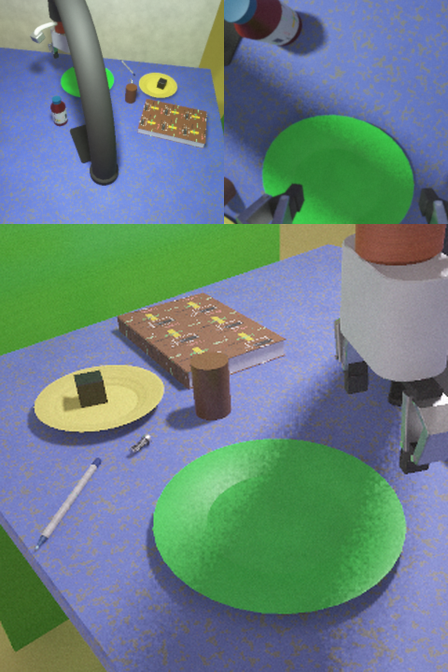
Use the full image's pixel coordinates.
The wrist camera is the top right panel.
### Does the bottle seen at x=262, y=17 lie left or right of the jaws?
For the bottle seen at x=262, y=17, it's left.

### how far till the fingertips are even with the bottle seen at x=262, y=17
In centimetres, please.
Around 4.0 centimetres forward.

